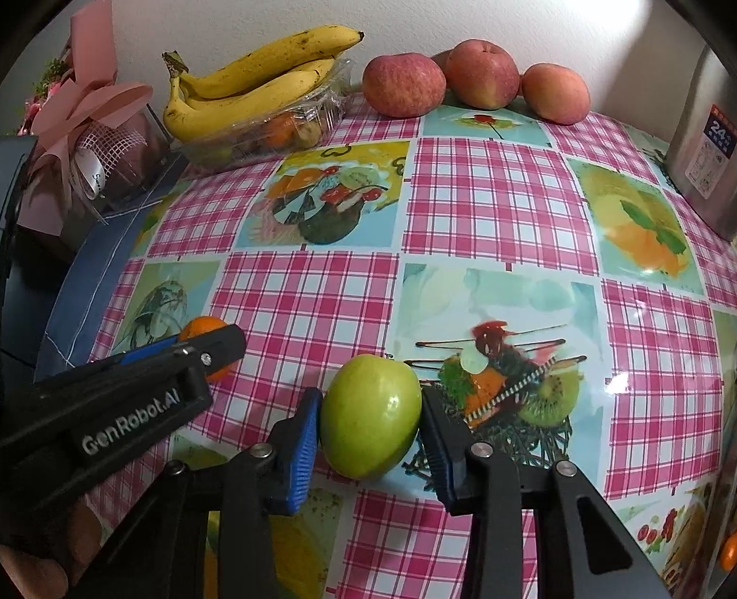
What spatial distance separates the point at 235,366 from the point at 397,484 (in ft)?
0.36

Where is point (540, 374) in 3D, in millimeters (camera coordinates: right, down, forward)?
(82, 35, 120)

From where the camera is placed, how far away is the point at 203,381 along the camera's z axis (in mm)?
71

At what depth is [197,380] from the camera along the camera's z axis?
69 mm

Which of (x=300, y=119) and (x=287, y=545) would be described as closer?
(x=287, y=545)

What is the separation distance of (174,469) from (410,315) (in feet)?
0.41

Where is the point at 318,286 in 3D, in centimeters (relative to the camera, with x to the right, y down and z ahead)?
(-2.9, -0.7, 16.6)

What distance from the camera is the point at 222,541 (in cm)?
4.0

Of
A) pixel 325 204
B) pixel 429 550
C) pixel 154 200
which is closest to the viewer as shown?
pixel 429 550

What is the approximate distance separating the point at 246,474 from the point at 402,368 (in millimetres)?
66

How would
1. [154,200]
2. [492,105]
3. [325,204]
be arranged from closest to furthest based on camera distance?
[325,204]
[492,105]
[154,200]

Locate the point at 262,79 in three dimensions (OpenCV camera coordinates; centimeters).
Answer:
(-10.5, -22.4, 21.9)

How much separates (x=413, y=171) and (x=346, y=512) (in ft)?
0.69

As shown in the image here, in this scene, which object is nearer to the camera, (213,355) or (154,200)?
(213,355)

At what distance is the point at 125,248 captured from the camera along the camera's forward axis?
25.5cm

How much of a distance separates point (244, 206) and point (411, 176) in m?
0.13

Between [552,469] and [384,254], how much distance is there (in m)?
0.14

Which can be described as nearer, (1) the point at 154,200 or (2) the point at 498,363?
(2) the point at 498,363

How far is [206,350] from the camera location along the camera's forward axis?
0.366 feet

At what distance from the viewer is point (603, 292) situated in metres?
0.13

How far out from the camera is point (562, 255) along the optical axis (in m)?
0.14

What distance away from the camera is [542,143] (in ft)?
0.63

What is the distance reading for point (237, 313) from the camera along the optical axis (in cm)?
17.0
